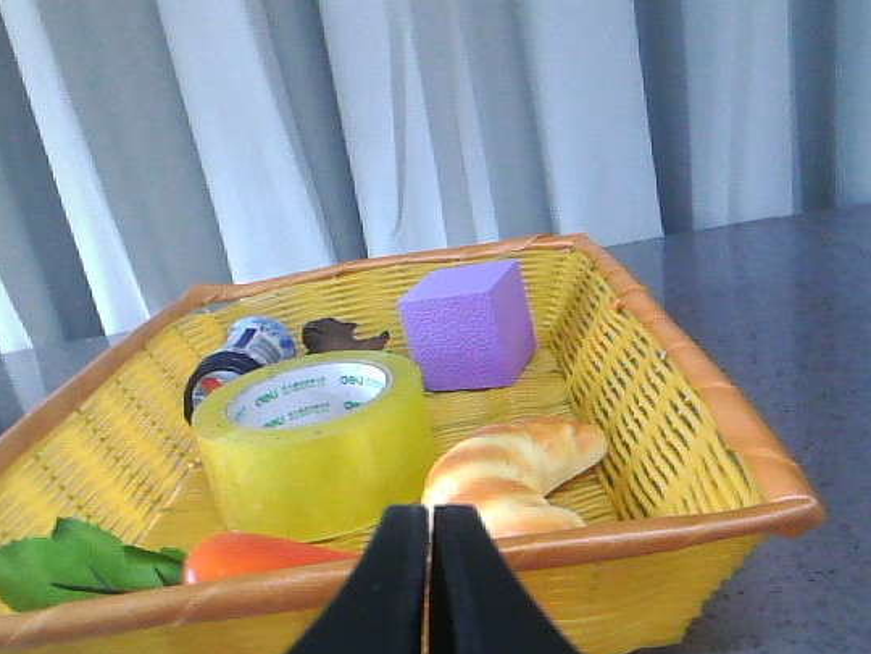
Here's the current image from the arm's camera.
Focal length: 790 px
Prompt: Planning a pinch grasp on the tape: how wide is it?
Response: roughly 105 millimetres

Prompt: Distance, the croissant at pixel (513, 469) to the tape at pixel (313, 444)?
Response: roughly 87 millimetres

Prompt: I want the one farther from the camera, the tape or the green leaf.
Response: the tape

